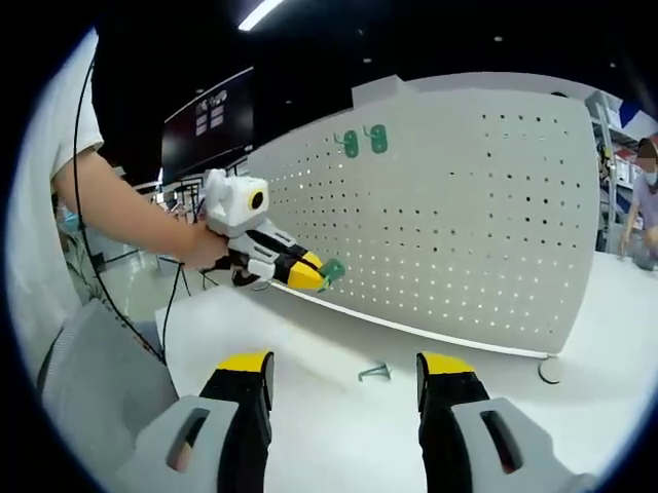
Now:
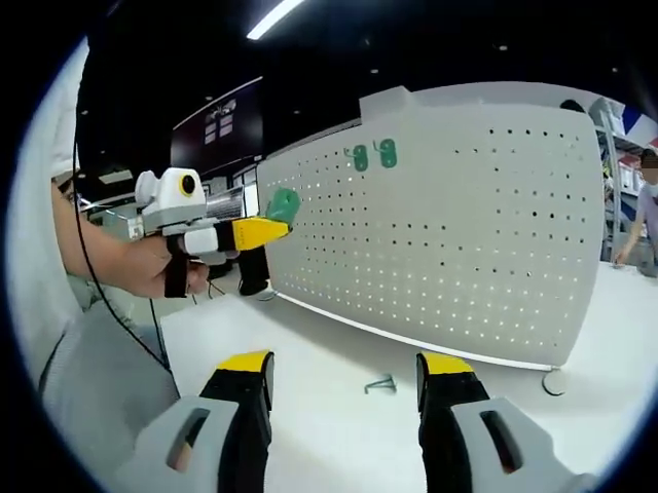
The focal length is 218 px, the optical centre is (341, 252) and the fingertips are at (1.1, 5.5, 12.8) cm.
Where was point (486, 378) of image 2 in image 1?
[482, 367]
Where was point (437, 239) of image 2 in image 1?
[429, 225]
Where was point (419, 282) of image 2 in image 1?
[412, 268]
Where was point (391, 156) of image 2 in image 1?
[381, 141]
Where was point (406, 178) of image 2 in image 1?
[398, 163]
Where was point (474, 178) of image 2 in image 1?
[467, 163]
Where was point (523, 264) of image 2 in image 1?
[517, 250]
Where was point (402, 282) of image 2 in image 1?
[395, 268]
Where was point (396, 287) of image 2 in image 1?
[388, 273]
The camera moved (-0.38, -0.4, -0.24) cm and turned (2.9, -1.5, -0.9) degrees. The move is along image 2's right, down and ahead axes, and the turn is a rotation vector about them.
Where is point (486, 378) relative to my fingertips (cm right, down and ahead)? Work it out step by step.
In image 1: (482, 367)
Lens distortion: too large to triangulate
Depth by eye ≈ 22.5 cm
Right of the camera ≈ 21.2 cm
Down from the camera ≈ 18.4 cm
From the fingertips = (right, down, depth) - fingertips = (21.2, 18.4, 22.5) - (1.1, 5.5, 12.8) = (20.1, 12.9, 9.7) cm
Would the fingertips close on that exact spot? no
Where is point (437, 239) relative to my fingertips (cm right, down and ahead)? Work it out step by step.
In image 1: (429, 225)
Lens distortion: small
Corrected for the turn = (429, 225) rotated by (-2.9, 1.5, 0.9) degrees = (436, 237)
Parallax in y = 237 - 239 = -2 px, too small to triangulate
Depth by eye ≈ 28.3 cm
Right of the camera ≈ 13.4 cm
Down from the camera ≈ -1.8 cm
From the fingertips = (right, down, depth) - fingertips = (13.4, -1.8, 28.3) - (1.1, 5.5, 12.8) = (12.3, -7.3, 15.5) cm
Would the fingertips close on that exact spot? no
